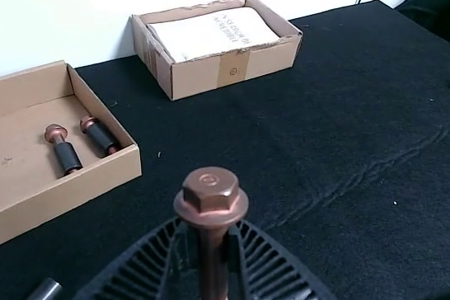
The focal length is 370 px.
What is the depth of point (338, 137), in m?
0.40
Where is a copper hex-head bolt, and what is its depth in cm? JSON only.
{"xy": [210, 202], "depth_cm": 10.8}
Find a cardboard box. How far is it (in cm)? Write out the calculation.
Pixel: (192, 77)
Edge pixels: (140, 59), (300, 32)
Size in pixels = sqrt((300 - 140)**2 + (59 - 32)**2) = 162 px
Real size ~ 18.8 cm
Distance from the camera = focal length * real size / size in pixels = 370 * 18.8 / 162 = 42.9 cm
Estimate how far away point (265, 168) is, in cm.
36.0
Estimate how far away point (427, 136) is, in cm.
42.5
